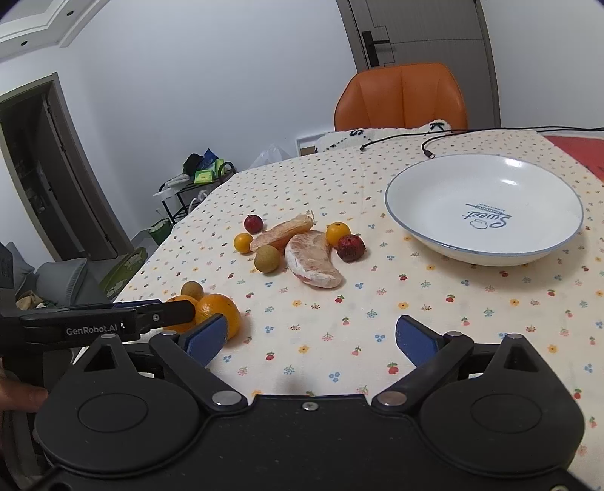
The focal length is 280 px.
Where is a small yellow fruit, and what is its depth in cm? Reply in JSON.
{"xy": [336, 230], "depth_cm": 28.1}
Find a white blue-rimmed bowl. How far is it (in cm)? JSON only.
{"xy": [489, 210], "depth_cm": 26.1}
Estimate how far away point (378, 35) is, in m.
1.29
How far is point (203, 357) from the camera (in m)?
0.10
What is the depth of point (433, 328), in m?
0.18
